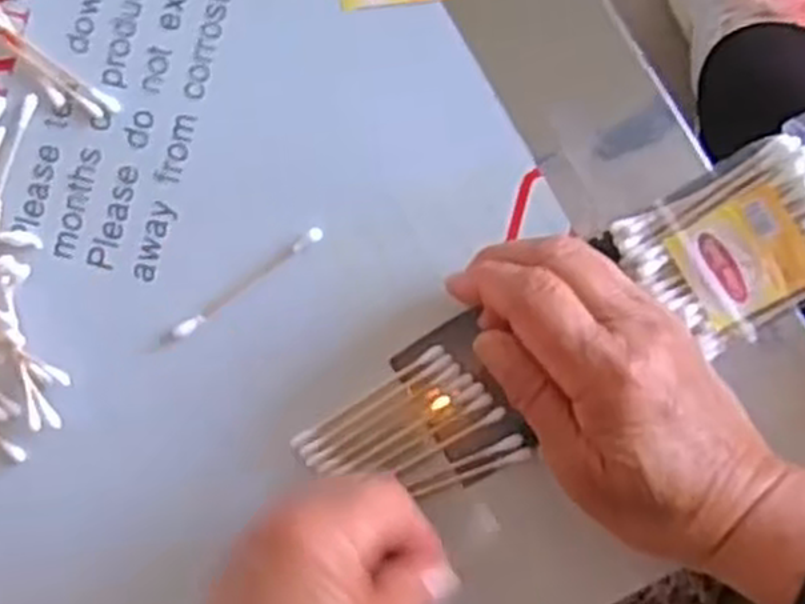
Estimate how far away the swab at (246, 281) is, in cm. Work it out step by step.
Endpoints: (164, 343), (322, 229)
Physical size: about 8.0 cm
Apparent size = sqrt((322 - 164)^2 + (343 - 229)^2) = 195 px
Focal length: about 1050 px
Distance = focal length * physical size / apparent size = 1050 * 8.0 / 195 = 43.1 cm
